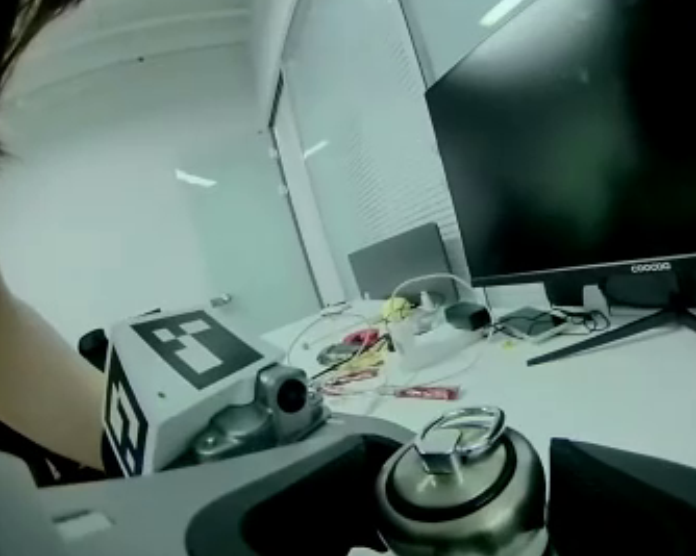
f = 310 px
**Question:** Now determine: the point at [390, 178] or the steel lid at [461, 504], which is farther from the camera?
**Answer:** point at [390, 178]

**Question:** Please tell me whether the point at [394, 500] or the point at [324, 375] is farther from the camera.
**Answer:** point at [324, 375]

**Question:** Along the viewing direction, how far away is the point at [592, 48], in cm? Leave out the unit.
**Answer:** 22.3

